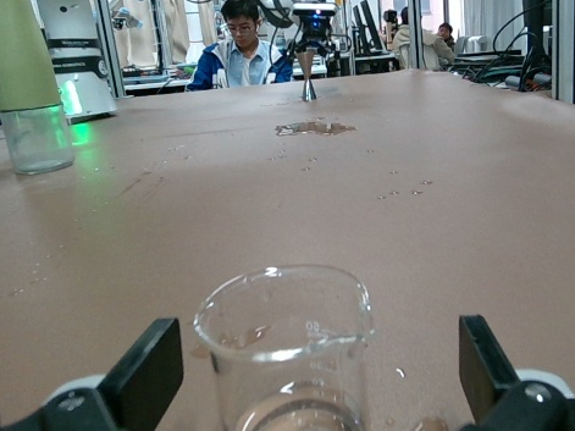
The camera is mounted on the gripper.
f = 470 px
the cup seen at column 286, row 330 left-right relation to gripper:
left
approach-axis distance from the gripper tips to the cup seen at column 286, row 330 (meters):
0.051
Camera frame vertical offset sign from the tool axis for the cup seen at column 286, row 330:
down
